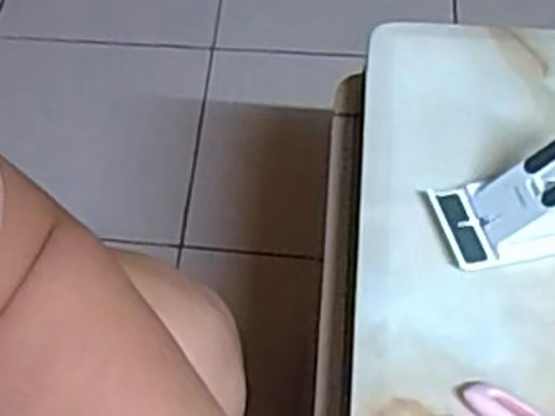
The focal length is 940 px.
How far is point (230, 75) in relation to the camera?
1.148 metres

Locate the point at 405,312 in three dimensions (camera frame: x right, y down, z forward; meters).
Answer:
(0.065, 0.055, 0.513)

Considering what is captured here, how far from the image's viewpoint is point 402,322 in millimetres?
509

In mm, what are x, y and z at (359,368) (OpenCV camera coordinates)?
(40, 82, 499)

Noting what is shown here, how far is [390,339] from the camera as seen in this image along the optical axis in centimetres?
50.3

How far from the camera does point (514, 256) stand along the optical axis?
53.4 centimetres

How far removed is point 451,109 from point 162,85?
629 millimetres

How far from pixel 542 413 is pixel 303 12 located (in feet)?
3.841

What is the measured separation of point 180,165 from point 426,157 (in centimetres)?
60.3

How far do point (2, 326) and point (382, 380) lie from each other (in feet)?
0.729

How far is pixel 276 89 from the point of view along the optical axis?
1.143 metres

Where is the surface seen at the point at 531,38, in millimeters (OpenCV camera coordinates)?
(157, -108, 624)

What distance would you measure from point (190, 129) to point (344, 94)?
18.47 inches

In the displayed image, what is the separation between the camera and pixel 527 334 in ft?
1.678

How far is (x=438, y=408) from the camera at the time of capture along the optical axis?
1.592 ft

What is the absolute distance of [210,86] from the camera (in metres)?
1.145

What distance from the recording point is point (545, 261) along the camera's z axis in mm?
534
